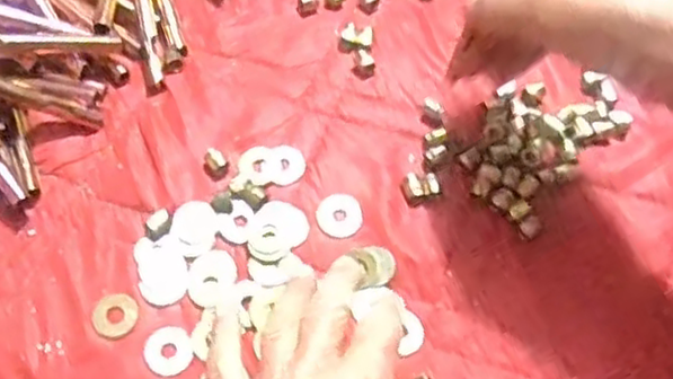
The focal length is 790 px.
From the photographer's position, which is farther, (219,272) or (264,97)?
(264,97)

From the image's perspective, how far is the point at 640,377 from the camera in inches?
14.55

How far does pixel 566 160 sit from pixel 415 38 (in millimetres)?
112

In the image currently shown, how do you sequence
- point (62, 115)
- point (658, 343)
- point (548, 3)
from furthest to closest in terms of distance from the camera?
1. point (62, 115)
2. point (658, 343)
3. point (548, 3)

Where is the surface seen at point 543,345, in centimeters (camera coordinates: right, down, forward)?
(9.9, 7.4, 37.3)

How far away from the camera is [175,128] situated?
419 mm

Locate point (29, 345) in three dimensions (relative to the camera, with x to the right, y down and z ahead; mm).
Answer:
(-142, 72, 364)

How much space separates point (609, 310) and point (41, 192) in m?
0.289

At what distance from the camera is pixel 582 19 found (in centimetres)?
30.6

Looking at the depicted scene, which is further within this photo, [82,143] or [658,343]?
[82,143]

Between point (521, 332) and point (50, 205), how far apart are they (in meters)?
0.242

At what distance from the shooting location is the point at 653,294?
0.385 m

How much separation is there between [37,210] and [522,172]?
0.247 metres

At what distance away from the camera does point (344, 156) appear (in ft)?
1.366

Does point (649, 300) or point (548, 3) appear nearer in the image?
point (548, 3)

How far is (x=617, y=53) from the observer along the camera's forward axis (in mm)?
306

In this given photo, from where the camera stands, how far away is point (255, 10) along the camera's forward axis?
46.3 cm

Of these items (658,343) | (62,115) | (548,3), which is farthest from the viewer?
(62,115)

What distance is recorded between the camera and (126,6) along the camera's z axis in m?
0.451

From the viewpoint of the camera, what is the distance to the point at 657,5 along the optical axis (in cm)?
29.5

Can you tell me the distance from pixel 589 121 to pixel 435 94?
0.083 meters

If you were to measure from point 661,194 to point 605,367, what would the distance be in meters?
0.099

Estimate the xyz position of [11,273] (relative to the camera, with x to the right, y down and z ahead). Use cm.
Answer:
(-15.7, 4.1, 38.2)
